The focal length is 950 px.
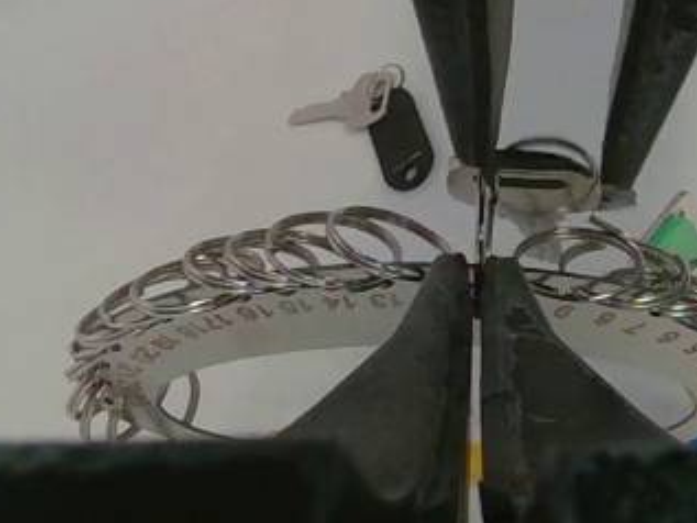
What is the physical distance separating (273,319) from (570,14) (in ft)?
0.716

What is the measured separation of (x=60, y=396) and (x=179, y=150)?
0.375 ft

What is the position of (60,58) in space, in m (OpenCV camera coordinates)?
(-0.153, -0.111, 0.529)

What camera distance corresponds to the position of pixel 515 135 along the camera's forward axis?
331 millimetres

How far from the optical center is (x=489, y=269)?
133 mm

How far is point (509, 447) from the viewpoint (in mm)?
77

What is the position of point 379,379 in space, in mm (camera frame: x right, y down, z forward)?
(3, 11, 97)

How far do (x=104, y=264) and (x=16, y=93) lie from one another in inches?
6.21

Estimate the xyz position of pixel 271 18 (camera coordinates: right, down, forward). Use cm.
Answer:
(-3.5, -11.2, 43.8)

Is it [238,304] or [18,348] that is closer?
[238,304]

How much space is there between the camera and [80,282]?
17.32 inches

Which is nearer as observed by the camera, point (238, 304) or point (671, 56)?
point (671, 56)

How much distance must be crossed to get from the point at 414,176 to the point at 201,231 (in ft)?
0.345

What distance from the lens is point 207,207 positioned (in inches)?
16.18

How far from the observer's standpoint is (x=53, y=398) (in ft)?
1.371

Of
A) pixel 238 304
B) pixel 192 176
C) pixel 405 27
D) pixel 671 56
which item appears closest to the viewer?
pixel 671 56

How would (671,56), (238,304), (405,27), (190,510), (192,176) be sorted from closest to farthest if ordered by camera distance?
(190,510) → (671,56) → (238,304) → (405,27) → (192,176)

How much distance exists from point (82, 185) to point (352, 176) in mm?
162

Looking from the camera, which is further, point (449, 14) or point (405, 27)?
point (405, 27)

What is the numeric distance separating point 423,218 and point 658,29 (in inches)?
9.42

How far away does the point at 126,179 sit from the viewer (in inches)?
17.84

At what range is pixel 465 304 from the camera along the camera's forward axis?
122mm

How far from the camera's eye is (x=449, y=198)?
33.7 centimetres
